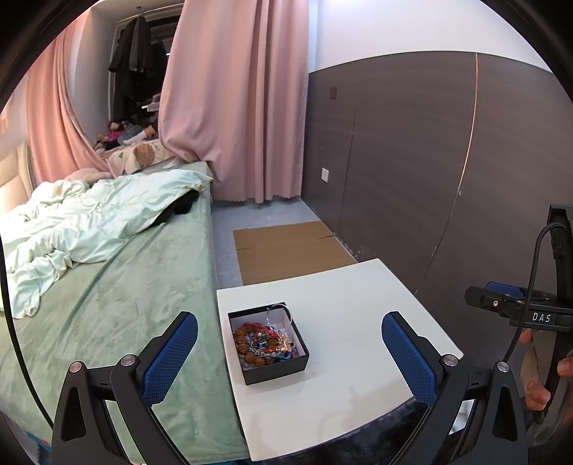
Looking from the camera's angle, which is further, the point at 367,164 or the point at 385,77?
the point at 367,164

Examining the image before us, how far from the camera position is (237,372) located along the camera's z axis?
32.3 centimetres

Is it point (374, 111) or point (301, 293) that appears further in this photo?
point (374, 111)

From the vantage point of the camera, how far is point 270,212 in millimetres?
1816

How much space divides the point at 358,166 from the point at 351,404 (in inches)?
45.73

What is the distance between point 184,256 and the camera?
1.904ft

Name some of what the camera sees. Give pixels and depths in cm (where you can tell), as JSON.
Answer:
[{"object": "small black box", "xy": [275, 371], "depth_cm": 30.3}, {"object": "green cover", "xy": [118, 285], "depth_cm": 44.7}, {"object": "pale rumpled duvet", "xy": [89, 218]}, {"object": "dark wall panel", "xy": [412, 161], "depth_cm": 77.2}, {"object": "white table", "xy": [344, 296], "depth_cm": 48.4}]

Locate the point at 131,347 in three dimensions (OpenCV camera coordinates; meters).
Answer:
(-0.307, 0.193, 0.321)

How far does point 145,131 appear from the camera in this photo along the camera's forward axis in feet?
4.985

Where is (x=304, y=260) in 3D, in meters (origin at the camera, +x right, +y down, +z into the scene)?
(0.094, 0.067, 1.306)

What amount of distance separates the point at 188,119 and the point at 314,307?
5.000ft

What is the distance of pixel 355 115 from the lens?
1.054 m

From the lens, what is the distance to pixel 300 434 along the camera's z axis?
0.237 metres

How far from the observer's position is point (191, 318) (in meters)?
0.102

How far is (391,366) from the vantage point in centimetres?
33.2

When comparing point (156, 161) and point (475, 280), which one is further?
point (156, 161)

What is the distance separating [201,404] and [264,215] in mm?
1581

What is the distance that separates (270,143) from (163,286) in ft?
4.729
